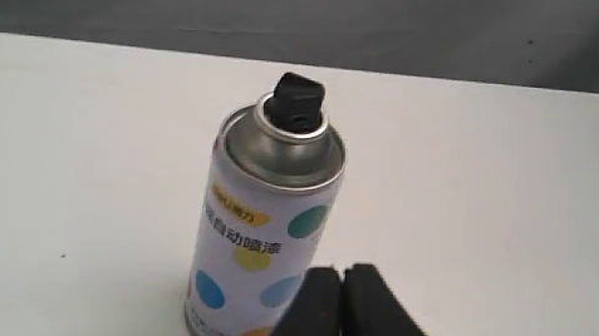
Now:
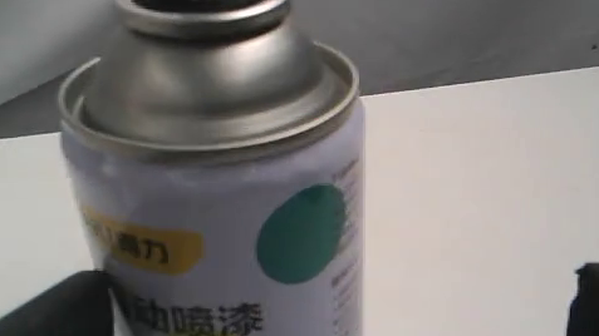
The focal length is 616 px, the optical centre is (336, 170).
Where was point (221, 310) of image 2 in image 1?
[266, 243]
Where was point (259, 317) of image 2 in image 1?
[279, 248]
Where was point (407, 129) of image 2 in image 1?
[361, 106]
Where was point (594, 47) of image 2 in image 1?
[528, 42]
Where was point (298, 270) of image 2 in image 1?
[300, 234]
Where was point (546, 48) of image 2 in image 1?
[491, 34]
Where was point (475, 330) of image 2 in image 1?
[367, 258]
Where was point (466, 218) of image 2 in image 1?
[382, 186]
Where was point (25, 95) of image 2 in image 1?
out of view
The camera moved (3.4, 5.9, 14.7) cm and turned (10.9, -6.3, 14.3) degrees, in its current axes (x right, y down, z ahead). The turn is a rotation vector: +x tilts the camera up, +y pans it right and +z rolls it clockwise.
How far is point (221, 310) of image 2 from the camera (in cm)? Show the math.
In image 1: (266, 243)
Lens distortion: small
Corrected for the turn = (266, 243) rotated by (-10.9, 6.3, -14.3) degrees = (368, 372)
Disparity in x = 368 - 221 = 147 px
Pixels from centre = 368 - 336 = 32 px
Depth = (focal length * move right - pixels from centre * move ahead) / disparity = (616 * 3.4 - 32 * 14.7) / 147 = (2094.4 - 470.4) / 147 = 1624 / 147 = 11.0 cm
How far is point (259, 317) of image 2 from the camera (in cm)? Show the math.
In image 1: (279, 248)
Lens distortion: small
Corrected for the turn = (279, 248) rotated by (-10.9, 6.3, -14.3) degrees = (382, 374)
Disparity in x = 382 - 259 = 123 px
Pixels from centre = 382 - 336 = 46 px
Depth = (focal length * move right - pixels from centre * move ahead) / disparity = (616 * 3.4 - 46 * 14.7) / 123 = (2094.4 - 676.2) / 123 = 1418.2 / 123 = 11.5 cm
